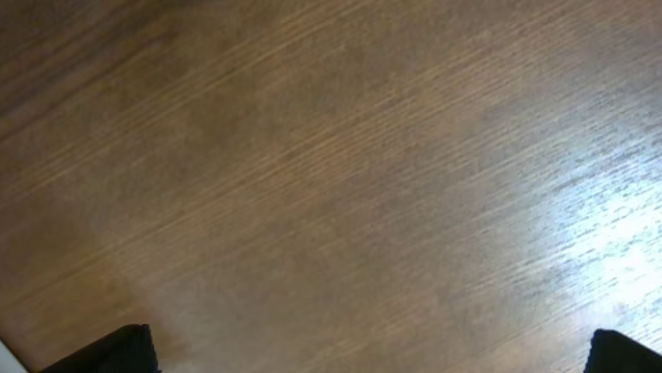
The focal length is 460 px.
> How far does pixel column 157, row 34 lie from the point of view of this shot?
213 mm
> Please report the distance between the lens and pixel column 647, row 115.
207 mm
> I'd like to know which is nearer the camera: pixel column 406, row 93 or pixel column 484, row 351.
Pixel column 406, row 93
